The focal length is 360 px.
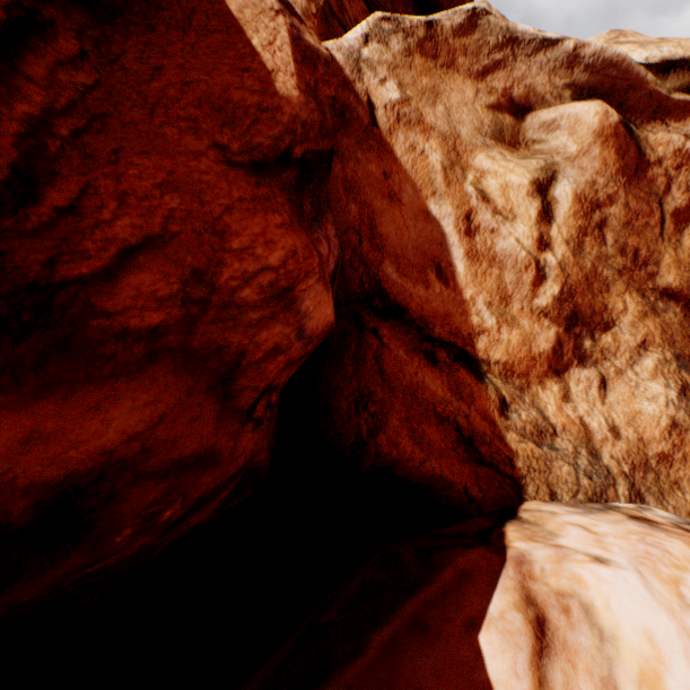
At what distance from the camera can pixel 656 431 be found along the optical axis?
6448 millimetres

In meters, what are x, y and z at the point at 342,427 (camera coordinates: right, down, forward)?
(-0.03, 1.32, 5.78)

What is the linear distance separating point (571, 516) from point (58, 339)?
6.66 metres

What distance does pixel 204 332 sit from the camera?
113 inches

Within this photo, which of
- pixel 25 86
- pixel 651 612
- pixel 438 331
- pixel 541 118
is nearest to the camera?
pixel 25 86

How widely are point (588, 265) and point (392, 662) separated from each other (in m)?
6.65

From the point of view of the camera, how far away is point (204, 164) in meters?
2.89

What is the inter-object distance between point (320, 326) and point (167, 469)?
1.85 m

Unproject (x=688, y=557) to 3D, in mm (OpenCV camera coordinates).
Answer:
(4547, 2813, 4715)

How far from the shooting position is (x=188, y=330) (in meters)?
2.79

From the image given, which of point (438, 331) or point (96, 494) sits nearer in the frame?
point (96, 494)

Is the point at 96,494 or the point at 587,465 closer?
the point at 96,494

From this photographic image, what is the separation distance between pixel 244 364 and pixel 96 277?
4.10 feet

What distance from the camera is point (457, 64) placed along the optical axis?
6.73 meters

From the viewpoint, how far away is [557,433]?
20.9ft

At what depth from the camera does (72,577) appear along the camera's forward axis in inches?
117

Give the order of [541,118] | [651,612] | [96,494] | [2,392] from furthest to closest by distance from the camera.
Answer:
1. [541,118]
2. [651,612]
3. [96,494]
4. [2,392]

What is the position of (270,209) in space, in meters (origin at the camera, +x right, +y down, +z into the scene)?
(-0.65, -1.18, 3.17)

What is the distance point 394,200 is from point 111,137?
14.9 feet

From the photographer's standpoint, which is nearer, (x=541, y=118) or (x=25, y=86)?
(x=25, y=86)

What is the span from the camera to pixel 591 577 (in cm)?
386

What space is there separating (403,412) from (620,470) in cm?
421

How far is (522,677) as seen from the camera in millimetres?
3185
